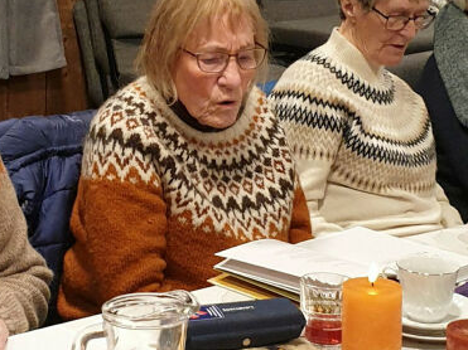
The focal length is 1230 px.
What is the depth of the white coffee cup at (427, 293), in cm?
164.6
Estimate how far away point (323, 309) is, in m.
1.617
